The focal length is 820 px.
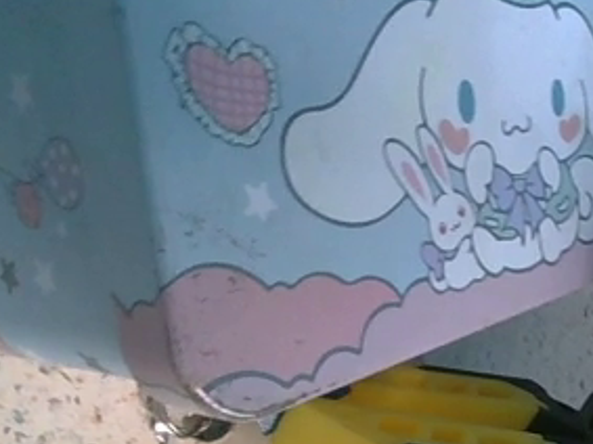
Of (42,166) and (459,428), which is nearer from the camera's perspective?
(42,166)

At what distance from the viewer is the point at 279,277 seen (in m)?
0.130

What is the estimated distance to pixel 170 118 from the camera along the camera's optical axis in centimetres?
11.9

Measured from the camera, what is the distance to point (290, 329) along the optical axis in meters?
0.130

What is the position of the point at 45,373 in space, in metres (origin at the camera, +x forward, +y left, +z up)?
(0.183, 0.053, -0.033)

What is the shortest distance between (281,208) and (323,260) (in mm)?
12

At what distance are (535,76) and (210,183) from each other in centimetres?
8.7

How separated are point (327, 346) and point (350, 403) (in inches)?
2.75

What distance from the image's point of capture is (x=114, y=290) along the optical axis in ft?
0.418

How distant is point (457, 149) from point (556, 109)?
0.038m

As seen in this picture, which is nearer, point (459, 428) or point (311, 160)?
point (311, 160)

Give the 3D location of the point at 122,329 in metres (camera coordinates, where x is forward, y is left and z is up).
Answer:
(0.127, 0.026, -0.016)

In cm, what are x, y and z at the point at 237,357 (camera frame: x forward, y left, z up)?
(12.4, 0.9, -2.0)

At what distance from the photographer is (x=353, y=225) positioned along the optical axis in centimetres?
14.0

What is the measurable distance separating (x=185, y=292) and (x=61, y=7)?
0.044 metres

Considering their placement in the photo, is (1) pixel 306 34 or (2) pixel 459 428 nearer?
(1) pixel 306 34

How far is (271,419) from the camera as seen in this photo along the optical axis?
202mm

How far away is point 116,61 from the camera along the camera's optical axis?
0.386 ft

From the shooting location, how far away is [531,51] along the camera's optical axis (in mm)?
176

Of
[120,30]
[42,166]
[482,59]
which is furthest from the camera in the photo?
[482,59]

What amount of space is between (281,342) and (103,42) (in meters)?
0.050

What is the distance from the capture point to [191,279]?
120 mm

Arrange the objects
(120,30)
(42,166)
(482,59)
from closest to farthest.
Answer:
(120,30), (42,166), (482,59)
